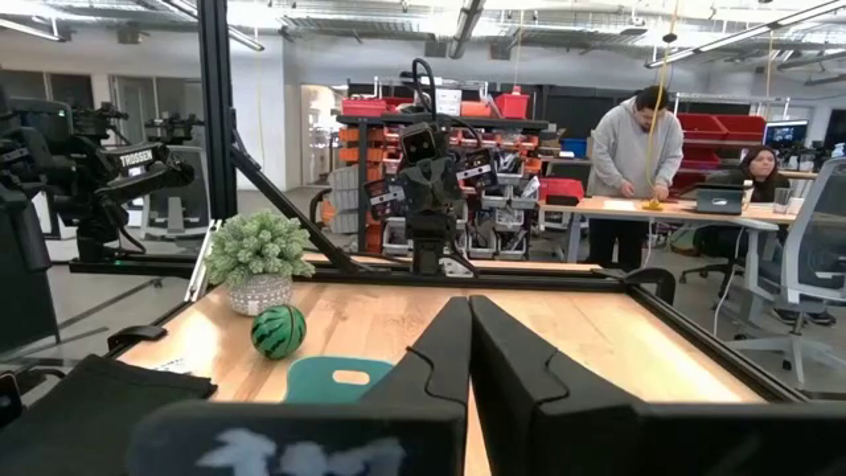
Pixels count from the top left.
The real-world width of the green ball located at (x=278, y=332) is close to 60 mm.
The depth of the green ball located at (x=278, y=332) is 489 mm.
